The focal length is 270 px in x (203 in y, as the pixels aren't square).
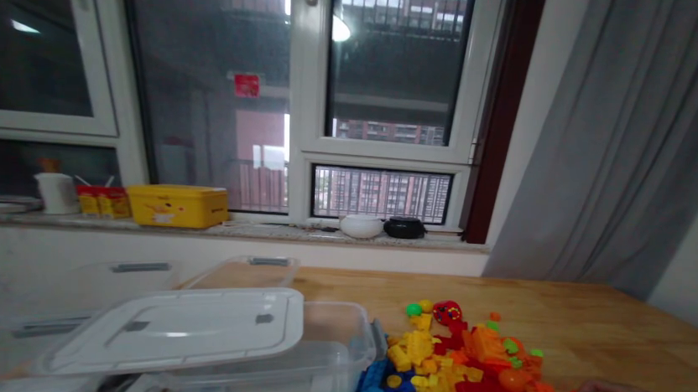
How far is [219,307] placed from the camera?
1.290 feet

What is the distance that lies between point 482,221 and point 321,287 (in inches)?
22.23

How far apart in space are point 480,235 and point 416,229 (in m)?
0.215

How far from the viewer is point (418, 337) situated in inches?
16.60

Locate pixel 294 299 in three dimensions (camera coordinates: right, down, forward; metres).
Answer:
(-0.087, 0.223, 0.426)

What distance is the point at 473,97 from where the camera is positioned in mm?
879

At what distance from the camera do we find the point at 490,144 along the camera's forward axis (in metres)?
0.787

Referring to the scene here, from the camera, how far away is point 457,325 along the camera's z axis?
50.5 cm

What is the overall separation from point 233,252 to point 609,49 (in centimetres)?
115.5

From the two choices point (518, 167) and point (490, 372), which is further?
point (518, 167)

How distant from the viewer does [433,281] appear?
777 millimetres

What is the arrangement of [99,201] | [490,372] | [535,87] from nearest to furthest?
[490,372] → [535,87] → [99,201]

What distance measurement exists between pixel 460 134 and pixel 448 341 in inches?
31.97

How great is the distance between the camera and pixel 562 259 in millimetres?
735

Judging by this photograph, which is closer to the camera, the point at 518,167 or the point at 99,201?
the point at 518,167

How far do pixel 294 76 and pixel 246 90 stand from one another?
0.550ft

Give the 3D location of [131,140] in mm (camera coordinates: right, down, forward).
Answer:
(-683, -224, 1043)

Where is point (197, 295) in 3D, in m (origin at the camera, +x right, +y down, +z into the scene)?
(-0.232, 0.208, 0.436)

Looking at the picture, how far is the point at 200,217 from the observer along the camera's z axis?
89.7 cm

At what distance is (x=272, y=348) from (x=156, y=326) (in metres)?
0.150

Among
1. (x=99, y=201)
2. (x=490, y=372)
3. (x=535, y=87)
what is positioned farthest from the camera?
(x=99, y=201)

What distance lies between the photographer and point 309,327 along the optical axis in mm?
460

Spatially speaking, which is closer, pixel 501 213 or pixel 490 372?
pixel 490 372
